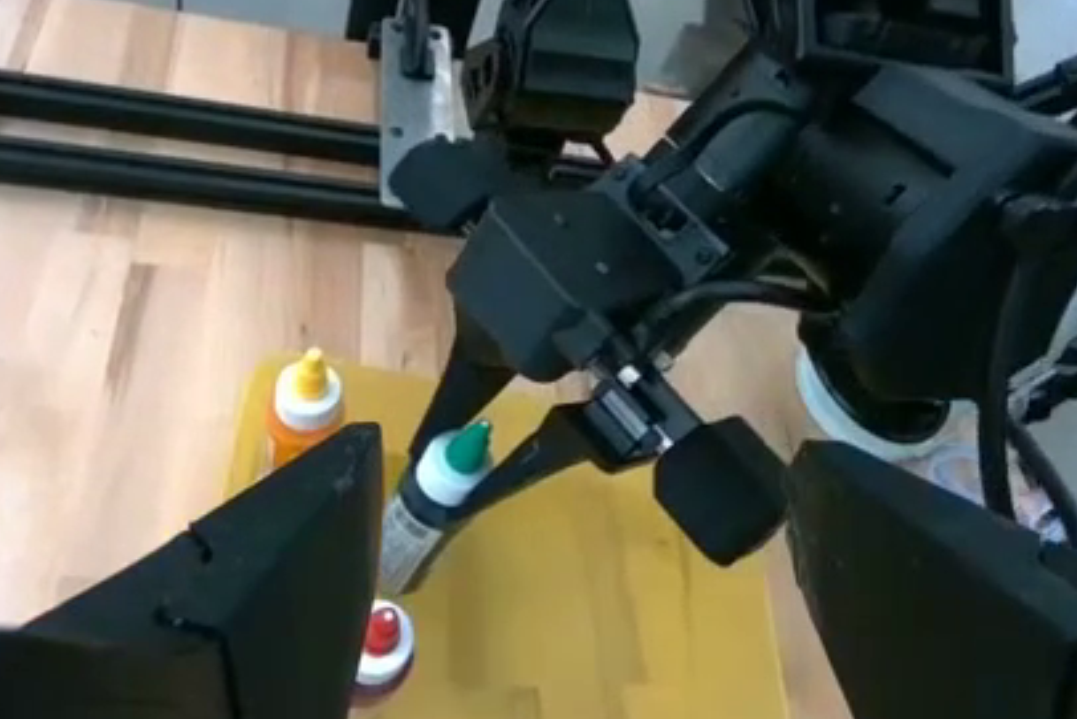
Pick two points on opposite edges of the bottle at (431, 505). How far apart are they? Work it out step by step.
Actual size: about 2.6 cm
Opposite edges: (398, 488), (454, 518)
Size in pixels = sqrt((454 - 398)^2 + (518 - 488)^2) = 64 px
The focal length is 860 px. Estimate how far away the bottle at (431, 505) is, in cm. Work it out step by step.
Depth = focal length * actual size / size in pixels = 860 * 2.6 / 64 = 34.9 cm
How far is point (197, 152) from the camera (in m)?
0.54
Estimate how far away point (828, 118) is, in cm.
24.8
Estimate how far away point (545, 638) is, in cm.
42.7
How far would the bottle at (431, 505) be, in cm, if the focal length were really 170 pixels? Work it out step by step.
Depth = focal length * actual size / size in pixels = 170 * 2.6 / 64 = 6.9 cm
